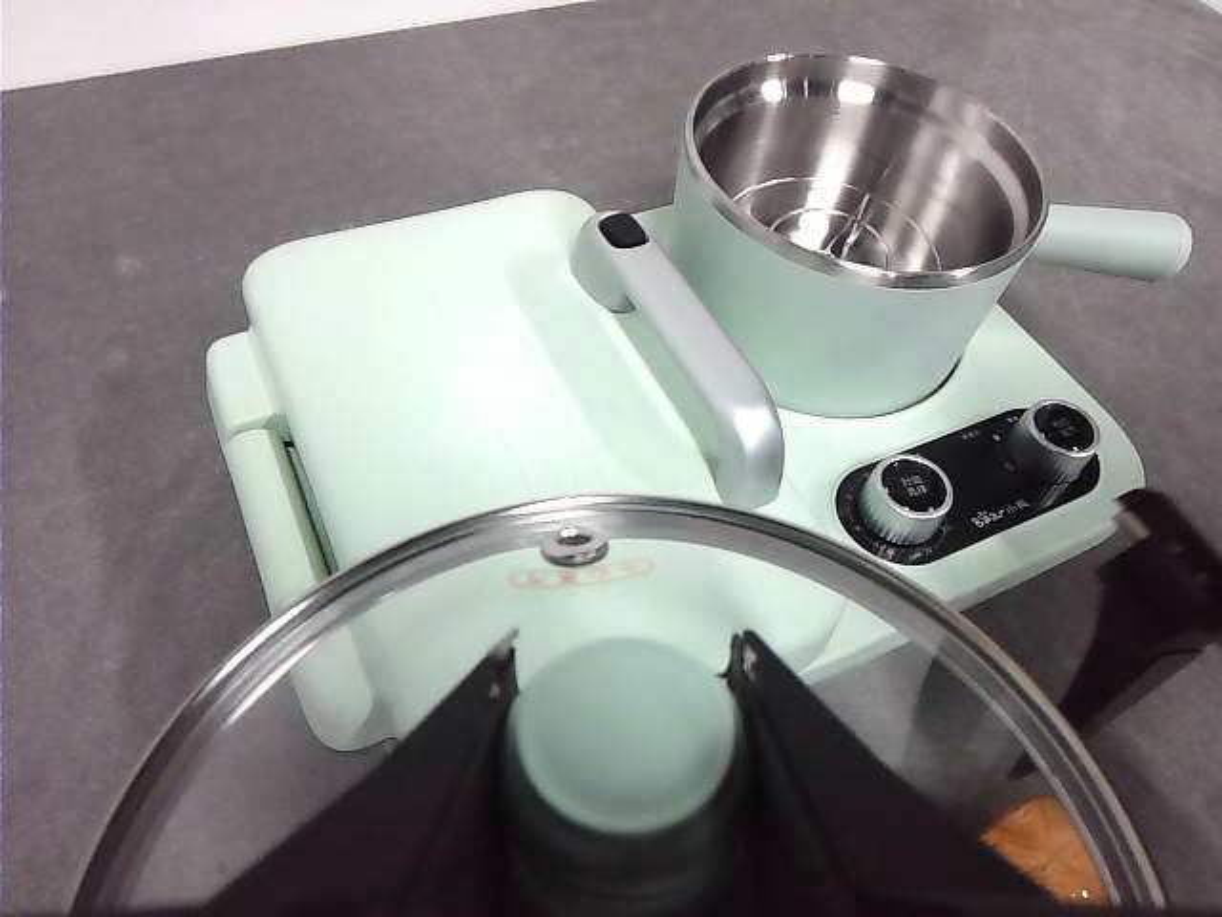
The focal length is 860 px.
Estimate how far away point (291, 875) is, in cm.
7.1
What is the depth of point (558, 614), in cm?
18.1
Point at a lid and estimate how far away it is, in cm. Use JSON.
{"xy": [277, 772], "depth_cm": 15.8}
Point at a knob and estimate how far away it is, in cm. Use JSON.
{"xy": [905, 497], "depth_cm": 35.1}
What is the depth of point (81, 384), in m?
0.44
